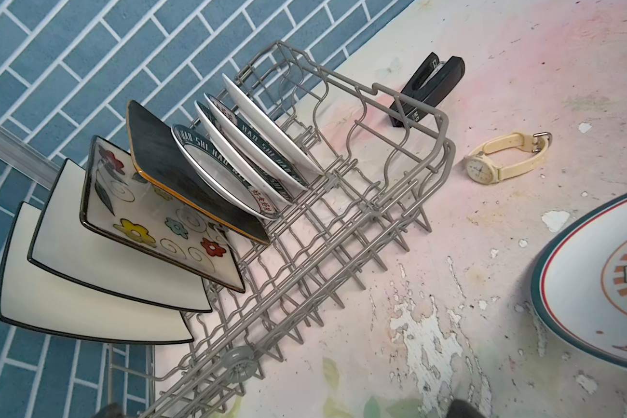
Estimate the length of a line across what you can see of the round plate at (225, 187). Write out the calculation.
Physical size ~ 16.5 cm
Edge pixels: (172, 127), (267, 218)
Size in the image = sqrt((267 - 172)**2 + (218 - 127)**2) = 132 px
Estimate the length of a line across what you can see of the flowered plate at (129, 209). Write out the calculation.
Physical size ~ 20.3 cm
Edge pixels: (86, 178), (235, 258)
Size in the image = sqrt((235 - 86)**2 + (258 - 178)**2) = 169 px
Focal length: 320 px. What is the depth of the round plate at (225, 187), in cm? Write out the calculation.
Depth = focal length * physical size / size in the image = 320 * 16.5 / 132 = 40.0 cm
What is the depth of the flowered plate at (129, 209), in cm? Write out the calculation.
Depth = focal length * physical size / size in the image = 320 * 20.3 / 169 = 38.4 cm
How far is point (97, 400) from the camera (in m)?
0.41
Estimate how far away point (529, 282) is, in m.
0.27
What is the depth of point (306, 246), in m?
0.41
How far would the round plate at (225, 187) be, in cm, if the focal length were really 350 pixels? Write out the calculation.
Depth = focal length * physical size / size in the image = 350 * 16.5 / 132 = 43.8 cm
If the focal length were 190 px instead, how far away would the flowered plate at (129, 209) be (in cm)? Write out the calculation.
Depth = focal length * physical size / size in the image = 190 * 20.3 / 169 = 22.8 cm
